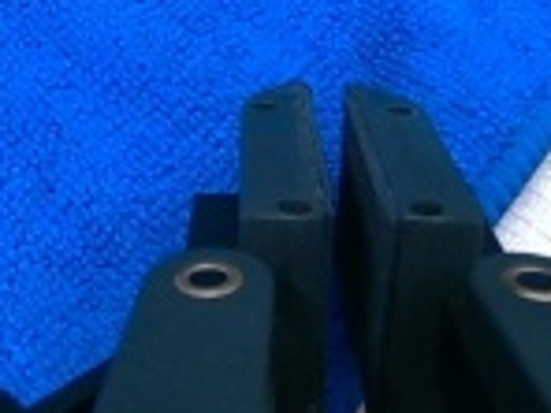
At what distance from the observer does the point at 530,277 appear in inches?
2.78

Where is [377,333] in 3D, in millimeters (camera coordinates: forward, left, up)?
(80, -10, -12)

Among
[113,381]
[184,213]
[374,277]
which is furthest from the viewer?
[184,213]

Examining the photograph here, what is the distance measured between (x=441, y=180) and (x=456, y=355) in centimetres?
1.7

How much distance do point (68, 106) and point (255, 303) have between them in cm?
6.3

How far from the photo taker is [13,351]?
100 millimetres

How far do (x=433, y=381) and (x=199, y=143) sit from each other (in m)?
0.051

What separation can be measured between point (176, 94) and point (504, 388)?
72 mm

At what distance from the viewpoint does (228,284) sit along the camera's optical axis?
0.069m

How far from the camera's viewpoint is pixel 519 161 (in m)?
0.114

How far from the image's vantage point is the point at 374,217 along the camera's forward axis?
8.1cm

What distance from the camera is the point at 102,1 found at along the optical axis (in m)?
0.129

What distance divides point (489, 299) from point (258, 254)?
0.022 metres

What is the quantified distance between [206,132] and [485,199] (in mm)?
40

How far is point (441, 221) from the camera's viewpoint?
7.4cm

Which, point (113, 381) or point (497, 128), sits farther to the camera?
point (497, 128)

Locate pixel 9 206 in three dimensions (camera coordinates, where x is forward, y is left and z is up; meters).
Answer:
(0.110, 0.036, 0.000)

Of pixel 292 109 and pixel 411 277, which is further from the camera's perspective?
pixel 292 109

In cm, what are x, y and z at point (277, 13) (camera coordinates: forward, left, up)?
(12.6, 0.0, 3.1)

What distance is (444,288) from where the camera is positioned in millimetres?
76

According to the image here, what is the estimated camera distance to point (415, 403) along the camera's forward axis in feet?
0.265

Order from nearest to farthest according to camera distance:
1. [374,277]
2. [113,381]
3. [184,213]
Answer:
1. [113,381]
2. [374,277]
3. [184,213]

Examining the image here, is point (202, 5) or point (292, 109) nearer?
point (292, 109)
